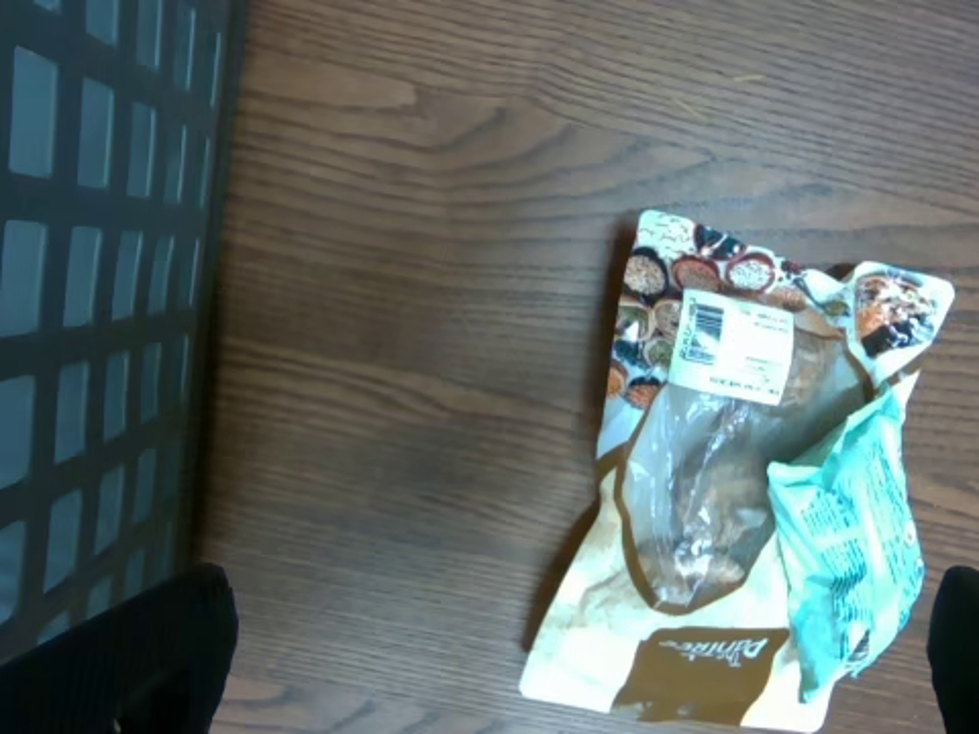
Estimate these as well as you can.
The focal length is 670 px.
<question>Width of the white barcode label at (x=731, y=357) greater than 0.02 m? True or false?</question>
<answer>true</answer>
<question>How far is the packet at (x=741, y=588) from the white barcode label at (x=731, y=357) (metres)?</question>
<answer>about 0.104 m</answer>
